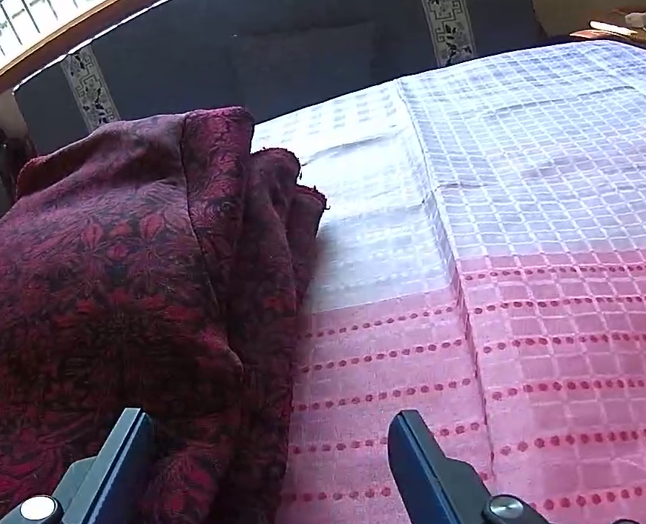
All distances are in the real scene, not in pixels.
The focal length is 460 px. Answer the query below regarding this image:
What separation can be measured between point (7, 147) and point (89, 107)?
418 millimetres

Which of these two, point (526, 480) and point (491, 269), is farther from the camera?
point (491, 269)

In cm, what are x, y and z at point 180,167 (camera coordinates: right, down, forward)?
(-7.1, -4.9, 22.2)

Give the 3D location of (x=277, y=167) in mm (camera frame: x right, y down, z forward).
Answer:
(-24, -52, 246)

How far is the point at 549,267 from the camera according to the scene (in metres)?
0.185

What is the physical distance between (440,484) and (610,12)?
1.479 m

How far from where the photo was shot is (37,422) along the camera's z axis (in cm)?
12.4

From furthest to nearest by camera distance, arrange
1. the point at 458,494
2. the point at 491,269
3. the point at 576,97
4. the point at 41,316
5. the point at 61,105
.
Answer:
1. the point at 61,105
2. the point at 576,97
3. the point at 491,269
4. the point at 41,316
5. the point at 458,494

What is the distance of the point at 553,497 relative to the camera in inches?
4.29

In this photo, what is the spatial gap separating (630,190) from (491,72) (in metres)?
0.261

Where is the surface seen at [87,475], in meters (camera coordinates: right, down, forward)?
(-0.048, 0.044, 0.078)

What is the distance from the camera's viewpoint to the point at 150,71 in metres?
1.144

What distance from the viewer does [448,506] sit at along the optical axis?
75 mm

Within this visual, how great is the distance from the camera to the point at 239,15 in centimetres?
106.3

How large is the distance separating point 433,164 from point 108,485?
0.274 m

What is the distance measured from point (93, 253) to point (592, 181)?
267 mm

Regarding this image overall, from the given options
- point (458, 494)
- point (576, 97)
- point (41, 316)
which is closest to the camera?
point (458, 494)

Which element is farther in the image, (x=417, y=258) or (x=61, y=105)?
(x=61, y=105)

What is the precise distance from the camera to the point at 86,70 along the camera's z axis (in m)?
1.145

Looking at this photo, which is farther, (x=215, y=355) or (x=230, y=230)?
(x=230, y=230)

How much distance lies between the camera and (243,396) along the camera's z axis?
13.3 cm

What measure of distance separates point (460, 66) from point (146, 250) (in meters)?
0.442

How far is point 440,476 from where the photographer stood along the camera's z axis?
0.275ft
